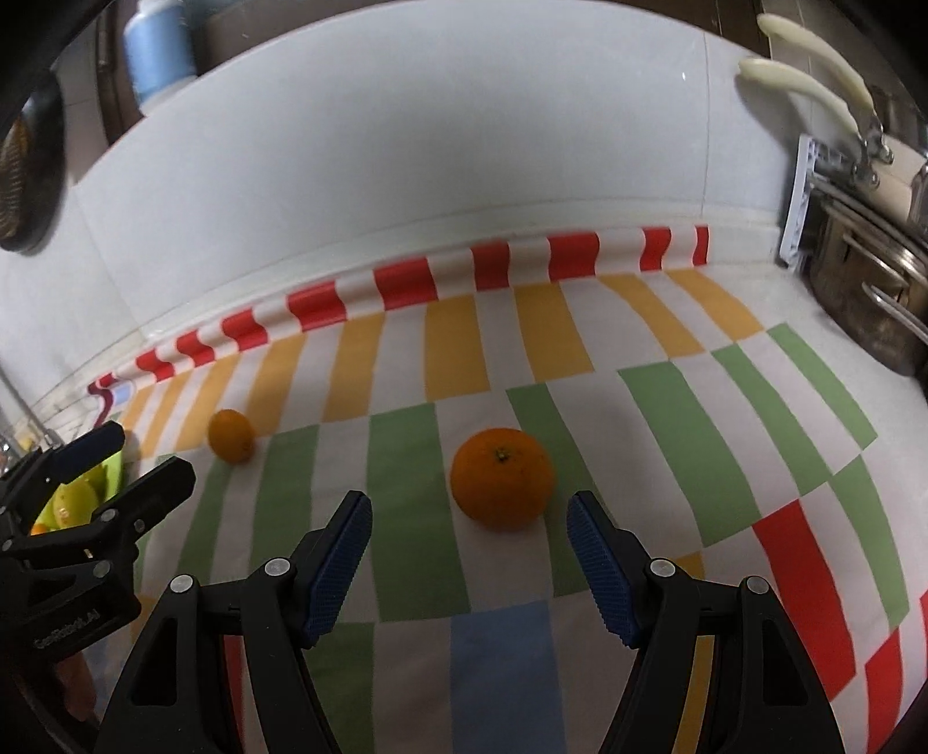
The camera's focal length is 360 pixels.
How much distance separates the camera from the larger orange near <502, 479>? About 5.0 inches from the camera.
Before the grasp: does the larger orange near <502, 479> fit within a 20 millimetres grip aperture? Nope.
